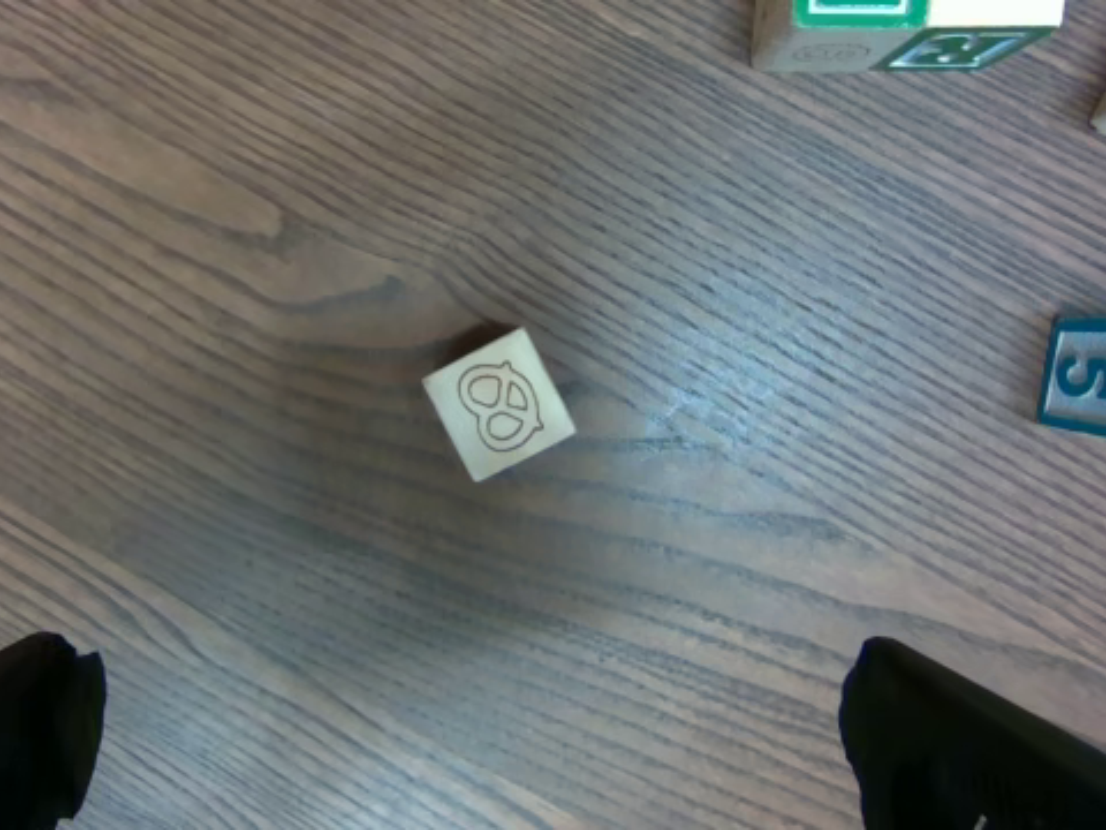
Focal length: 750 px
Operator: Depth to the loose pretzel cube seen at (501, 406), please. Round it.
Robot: In camera coordinates, the loose pretzel cube seen at (501, 406) has a depth of 0.19 meters.
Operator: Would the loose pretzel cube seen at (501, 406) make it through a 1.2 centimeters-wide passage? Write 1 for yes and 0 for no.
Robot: 0
